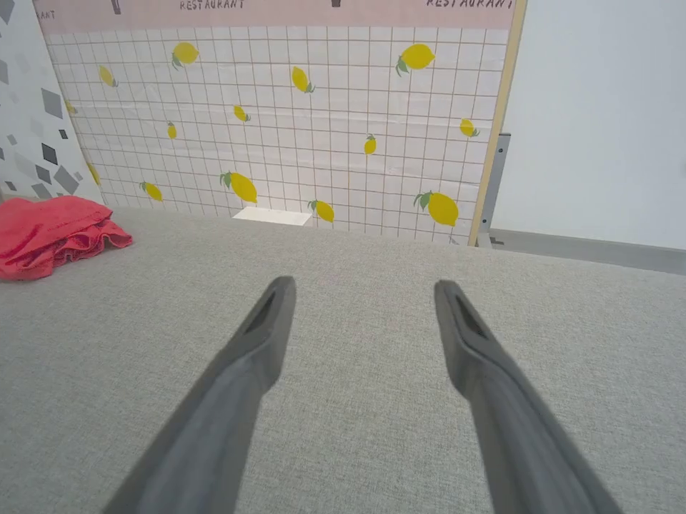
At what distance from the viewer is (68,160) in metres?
1.174

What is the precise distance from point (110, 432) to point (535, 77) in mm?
1026

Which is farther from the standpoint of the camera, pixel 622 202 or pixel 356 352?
pixel 622 202

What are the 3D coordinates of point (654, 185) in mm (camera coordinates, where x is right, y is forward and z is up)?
(820, 879, 187)

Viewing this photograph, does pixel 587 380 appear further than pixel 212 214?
No

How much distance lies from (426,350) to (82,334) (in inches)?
11.42

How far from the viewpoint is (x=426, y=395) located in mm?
244

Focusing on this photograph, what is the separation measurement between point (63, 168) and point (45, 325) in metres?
1.174

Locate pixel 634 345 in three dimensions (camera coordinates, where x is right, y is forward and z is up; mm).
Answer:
(249, 287, -76)

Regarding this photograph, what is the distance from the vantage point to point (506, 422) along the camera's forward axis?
6.4 cm

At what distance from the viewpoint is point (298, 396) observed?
0.248m

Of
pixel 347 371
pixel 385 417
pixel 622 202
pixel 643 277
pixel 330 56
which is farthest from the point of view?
pixel 622 202

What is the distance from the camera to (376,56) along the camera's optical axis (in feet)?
2.550

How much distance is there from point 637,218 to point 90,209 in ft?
4.050

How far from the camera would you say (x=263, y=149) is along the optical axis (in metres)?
0.969

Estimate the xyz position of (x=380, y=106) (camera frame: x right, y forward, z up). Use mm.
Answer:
(90, 829, 357)

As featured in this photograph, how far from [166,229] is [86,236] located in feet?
0.312

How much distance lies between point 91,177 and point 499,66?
1271mm

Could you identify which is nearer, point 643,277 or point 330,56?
point 643,277

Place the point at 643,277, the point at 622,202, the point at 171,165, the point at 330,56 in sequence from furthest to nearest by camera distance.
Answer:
the point at 171,165, the point at 622,202, the point at 330,56, the point at 643,277

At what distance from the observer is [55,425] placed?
9.27 inches

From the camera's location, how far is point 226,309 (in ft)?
1.065

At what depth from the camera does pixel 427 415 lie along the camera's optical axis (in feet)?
0.763
